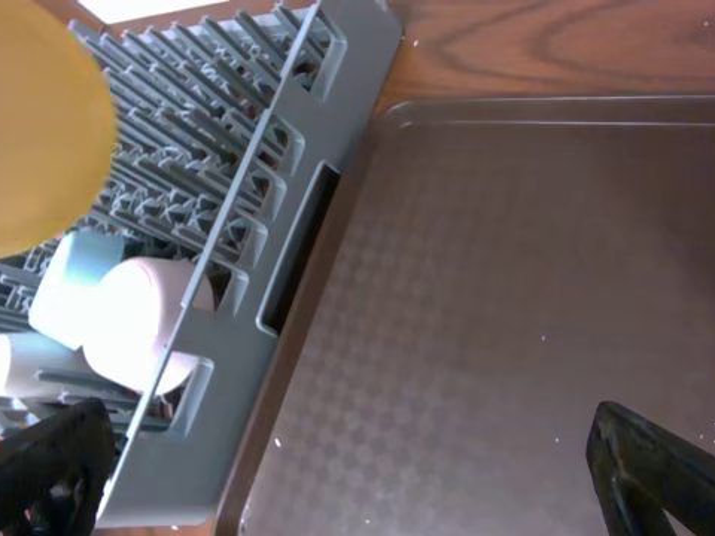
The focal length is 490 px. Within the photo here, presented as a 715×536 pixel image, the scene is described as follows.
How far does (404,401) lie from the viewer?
1.091 ft

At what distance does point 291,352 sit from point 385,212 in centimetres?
13.6

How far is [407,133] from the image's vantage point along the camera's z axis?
1.333 feet

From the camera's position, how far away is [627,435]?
8.4 centimetres

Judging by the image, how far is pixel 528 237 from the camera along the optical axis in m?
0.326

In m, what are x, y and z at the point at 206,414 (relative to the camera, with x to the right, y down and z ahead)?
(-0.115, 0.112, 0.364)

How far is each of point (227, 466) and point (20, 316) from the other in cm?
39.9

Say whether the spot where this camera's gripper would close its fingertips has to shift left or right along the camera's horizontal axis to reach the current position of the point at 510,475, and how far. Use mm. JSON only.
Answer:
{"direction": "right", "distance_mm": 92}

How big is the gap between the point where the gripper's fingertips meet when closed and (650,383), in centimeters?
23.6

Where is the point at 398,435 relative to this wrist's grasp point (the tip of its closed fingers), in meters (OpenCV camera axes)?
(0.030, 0.078, 0.232)

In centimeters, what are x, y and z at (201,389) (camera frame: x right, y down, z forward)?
(-11.6, 9.1, 35.8)

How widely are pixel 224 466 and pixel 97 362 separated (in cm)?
12.9

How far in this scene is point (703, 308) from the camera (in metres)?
0.264

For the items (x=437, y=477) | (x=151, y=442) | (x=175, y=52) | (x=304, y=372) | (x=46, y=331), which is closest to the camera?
(x=437, y=477)

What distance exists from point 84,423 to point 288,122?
1.058 ft

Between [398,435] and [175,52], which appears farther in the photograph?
[175,52]

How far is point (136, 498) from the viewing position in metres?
0.333

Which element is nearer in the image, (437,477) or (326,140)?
(437,477)

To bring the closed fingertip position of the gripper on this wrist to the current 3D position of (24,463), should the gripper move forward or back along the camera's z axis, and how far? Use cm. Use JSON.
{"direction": "back", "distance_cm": 2.5}

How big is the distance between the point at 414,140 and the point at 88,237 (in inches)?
12.50

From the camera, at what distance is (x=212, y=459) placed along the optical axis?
37.4 cm

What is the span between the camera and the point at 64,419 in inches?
3.17

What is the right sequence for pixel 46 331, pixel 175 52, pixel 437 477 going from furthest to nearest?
1. pixel 175 52
2. pixel 46 331
3. pixel 437 477

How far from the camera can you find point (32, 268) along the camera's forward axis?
0.633m

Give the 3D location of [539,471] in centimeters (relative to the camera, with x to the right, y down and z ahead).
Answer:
(10.4, 11.6, 27.8)

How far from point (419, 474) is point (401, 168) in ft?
0.756
